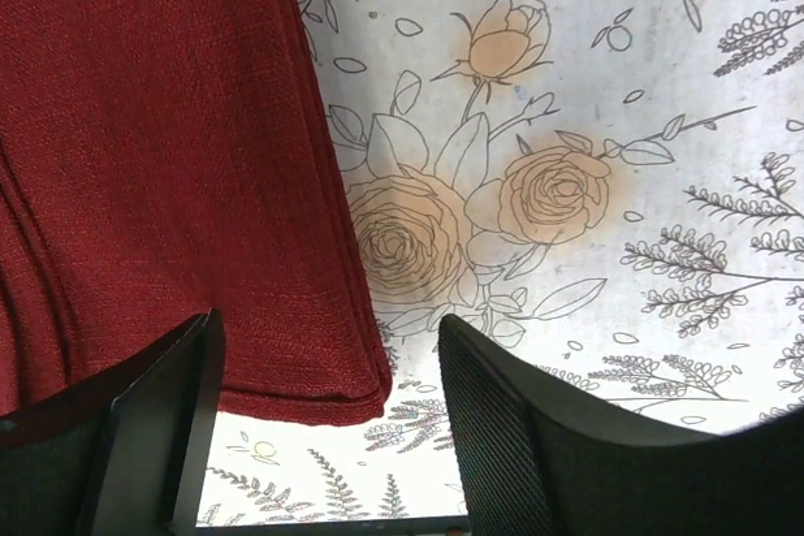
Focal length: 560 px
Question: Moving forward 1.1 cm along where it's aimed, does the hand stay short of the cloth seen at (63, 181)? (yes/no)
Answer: Yes.

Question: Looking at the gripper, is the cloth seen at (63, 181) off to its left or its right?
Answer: Should be left.

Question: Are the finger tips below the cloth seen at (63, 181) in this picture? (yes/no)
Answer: Yes.

